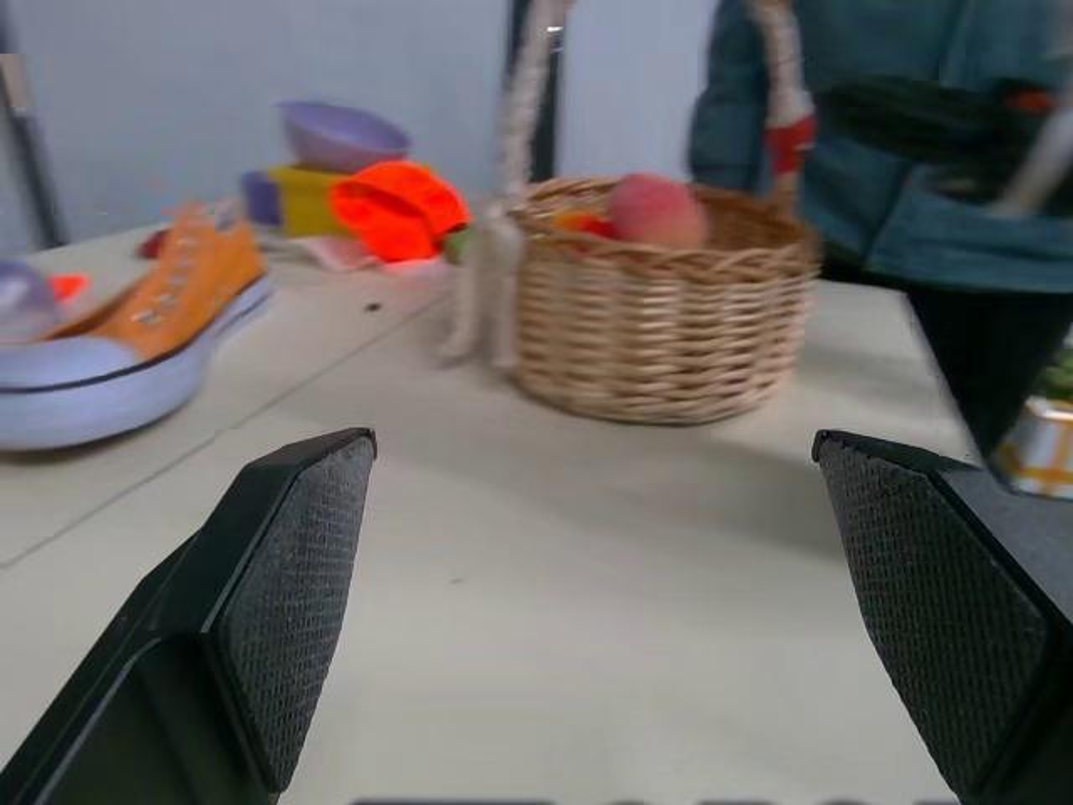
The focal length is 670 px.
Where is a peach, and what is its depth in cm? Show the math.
Position in the image: (654, 210)
Edges: (609, 202), (706, 219)
Apparent size = √((706 − 609)² + (219 − 202)²) = 98 px
True size ≈ 6.2 cm
Depth = focal length × true size / apparent size = 670 × 6.2 / 98 = 42.4 cm
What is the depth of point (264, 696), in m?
0.06
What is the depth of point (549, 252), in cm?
34.0
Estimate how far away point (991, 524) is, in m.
0.07
